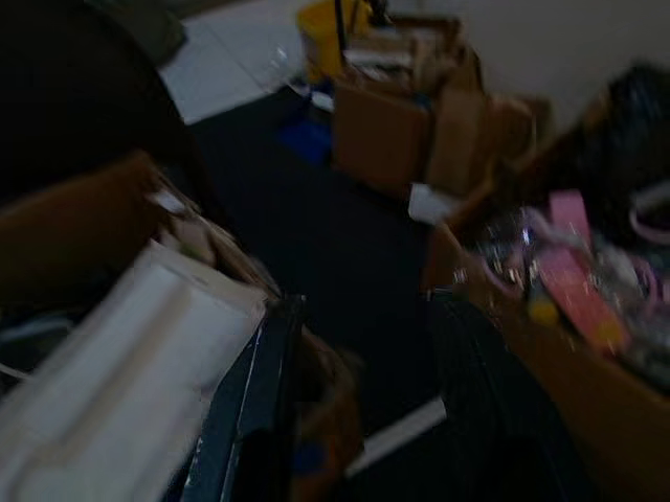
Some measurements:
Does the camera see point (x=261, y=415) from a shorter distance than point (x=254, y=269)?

yes

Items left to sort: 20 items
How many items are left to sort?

20 items

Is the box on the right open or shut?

The box on the right is open.

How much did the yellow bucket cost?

The photo can't show that.

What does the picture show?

A dim, blurry view past dark gripper fingers of open cardboard boxes filled with assorted items around a dark floor area, with more boxes and a yellow container at the back.

